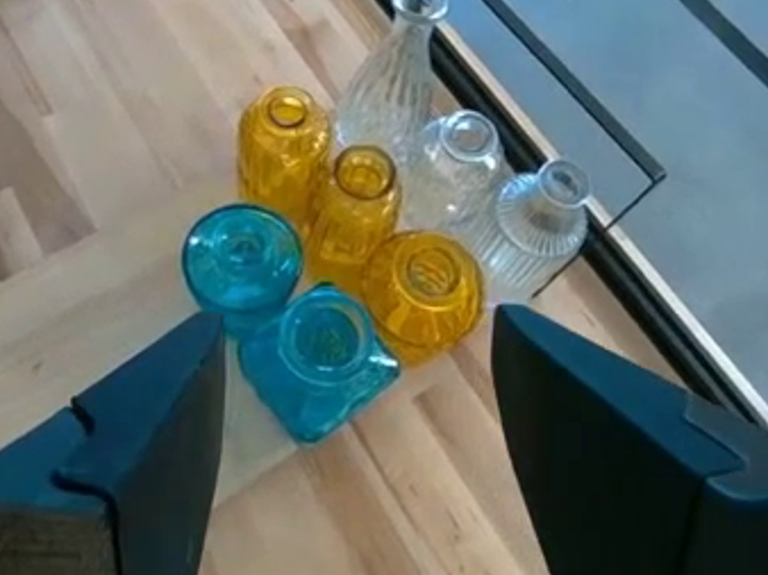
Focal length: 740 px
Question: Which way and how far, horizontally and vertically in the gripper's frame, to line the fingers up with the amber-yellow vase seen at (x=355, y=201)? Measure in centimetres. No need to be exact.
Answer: Aligning the claw with the amber-yellow vase seen at (x=355, y=201) in the gripper frame takes 3 centimetres to the right and 8 centimetres down.

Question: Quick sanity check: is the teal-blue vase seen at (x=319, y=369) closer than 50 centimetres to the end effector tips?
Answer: yes

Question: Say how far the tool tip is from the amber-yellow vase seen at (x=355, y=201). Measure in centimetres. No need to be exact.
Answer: The gap between the jaw tips and the amber-yellow vase seen at (x=355, y=201) is about 31 centimetres.

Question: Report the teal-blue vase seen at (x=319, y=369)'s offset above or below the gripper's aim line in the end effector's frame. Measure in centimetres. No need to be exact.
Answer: The gripper's vertical error to the teal-blue vase seen at (x=319, y=369), expressed in its own frame, is 14 centimetres down.

